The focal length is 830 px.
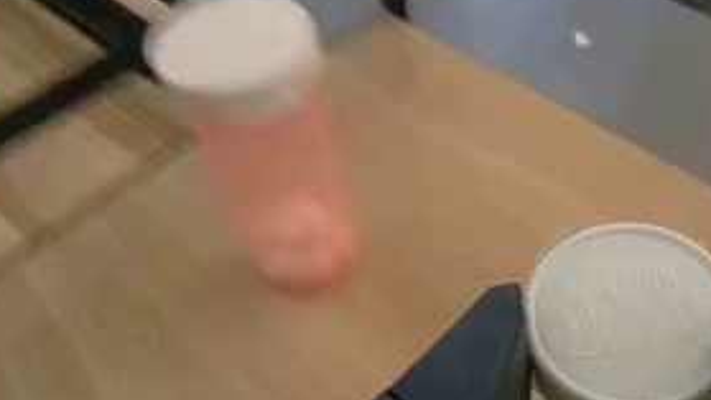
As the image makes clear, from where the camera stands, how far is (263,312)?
185 mm

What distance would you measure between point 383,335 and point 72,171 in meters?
0.293

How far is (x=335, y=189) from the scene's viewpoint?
172 mm

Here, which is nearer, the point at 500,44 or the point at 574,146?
the point at 574,146

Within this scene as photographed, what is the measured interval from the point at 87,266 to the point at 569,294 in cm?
13.5

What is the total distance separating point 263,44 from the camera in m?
0.142

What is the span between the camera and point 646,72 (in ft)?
5.335

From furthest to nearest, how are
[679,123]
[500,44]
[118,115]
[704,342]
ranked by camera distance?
1. [500,44]
2. [679,123]
3. [118,115]
4. [704,342]

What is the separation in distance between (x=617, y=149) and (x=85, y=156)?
0.307 metres

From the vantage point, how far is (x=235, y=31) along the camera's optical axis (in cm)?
14.4

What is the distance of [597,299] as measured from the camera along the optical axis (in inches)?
3.65

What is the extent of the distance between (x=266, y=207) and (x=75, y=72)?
0.347m

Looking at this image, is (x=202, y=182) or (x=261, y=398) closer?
(x=261, y=398)

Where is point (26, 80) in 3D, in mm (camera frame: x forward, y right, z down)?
(484, -168, -64)

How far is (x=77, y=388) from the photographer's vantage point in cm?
18.1

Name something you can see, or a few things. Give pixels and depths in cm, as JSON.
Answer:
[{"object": "green bottle", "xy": [628, 373], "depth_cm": 8.6}]

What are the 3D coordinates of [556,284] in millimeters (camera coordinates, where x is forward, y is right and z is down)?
(95, 24, 10)

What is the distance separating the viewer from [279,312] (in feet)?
0.606
